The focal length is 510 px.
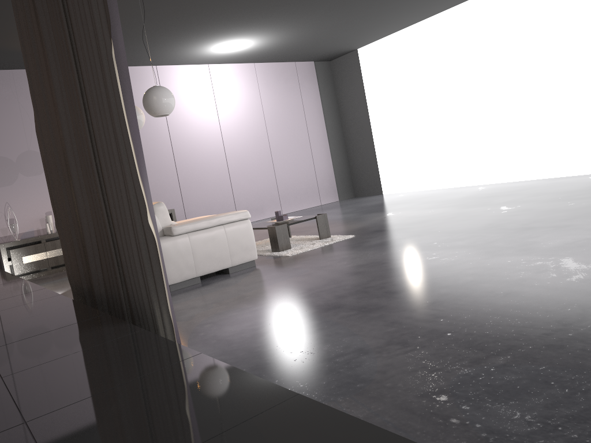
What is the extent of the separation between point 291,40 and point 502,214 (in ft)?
16.6

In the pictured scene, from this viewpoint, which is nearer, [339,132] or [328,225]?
[328,225]

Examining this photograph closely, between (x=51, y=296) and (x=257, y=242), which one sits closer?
(x=51, y=296)

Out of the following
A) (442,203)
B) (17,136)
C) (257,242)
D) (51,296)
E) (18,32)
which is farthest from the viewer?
(17,136)

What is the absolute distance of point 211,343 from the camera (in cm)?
266

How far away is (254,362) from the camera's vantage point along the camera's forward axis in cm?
227

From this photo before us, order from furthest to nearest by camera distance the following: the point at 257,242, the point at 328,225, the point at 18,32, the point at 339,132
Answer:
1. the point at 339,132
2. the point at 257,242
3. the point at 328,225
4. the point at 18,32

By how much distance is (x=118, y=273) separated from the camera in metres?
2.70

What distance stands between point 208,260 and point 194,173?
477 cm

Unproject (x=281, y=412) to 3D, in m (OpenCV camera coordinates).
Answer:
(-0.03, 0.46, 1.10)

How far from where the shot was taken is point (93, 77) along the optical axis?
94.8 inches

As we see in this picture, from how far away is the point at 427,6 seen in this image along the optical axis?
26.7 ft

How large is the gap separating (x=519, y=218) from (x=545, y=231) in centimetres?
81

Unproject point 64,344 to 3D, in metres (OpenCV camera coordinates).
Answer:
(-0.91, 0.58, 2.01)

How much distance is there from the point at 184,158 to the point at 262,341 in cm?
676

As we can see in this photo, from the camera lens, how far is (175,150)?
8827mm

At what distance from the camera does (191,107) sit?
9.06m

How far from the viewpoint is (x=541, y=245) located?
349 cm

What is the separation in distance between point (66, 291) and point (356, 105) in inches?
279

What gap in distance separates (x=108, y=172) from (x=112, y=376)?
4.12 feet

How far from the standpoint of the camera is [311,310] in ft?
9.61

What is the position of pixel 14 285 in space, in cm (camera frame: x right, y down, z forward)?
(-228, 73, 416)

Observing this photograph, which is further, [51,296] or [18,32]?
[18,32]
